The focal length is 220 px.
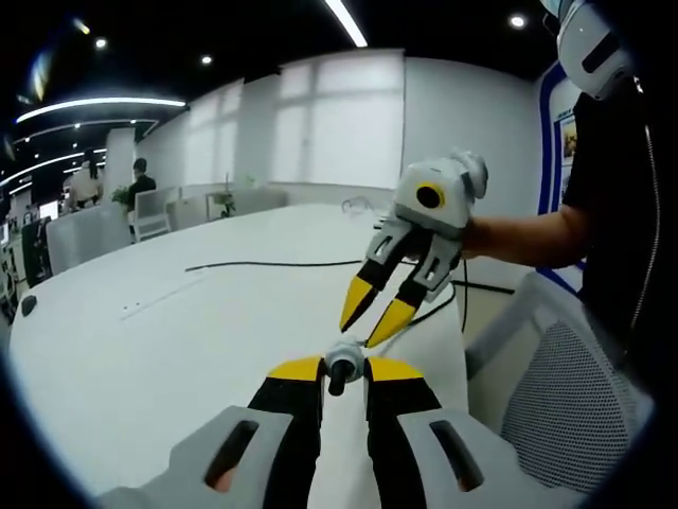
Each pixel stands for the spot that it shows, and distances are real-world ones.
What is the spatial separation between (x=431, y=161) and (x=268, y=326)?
33.5 centimetres

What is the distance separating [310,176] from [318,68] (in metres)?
1.53

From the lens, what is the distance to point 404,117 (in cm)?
207.1

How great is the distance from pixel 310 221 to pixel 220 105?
3353 millimetres

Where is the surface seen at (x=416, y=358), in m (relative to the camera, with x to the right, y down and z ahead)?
(0.110, 0.151, 0.296)

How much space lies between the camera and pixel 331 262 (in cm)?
65.2

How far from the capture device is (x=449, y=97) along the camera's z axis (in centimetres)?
179.7

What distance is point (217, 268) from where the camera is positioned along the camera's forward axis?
1.796 feet

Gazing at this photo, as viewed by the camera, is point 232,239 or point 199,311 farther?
point 232,239

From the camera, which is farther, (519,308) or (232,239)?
(232,239)

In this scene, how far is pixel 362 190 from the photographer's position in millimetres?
2515

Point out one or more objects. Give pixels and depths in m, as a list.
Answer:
- gland [341,364]: 0.108 m

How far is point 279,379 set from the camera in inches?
3.25

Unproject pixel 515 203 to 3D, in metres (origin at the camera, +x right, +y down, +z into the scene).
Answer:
(1.927, -0.606, 1.909)

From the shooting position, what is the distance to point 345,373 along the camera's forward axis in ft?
0.35

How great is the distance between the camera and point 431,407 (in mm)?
60

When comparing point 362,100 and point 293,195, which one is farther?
point 293,195

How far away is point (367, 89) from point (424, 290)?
2.76 meters
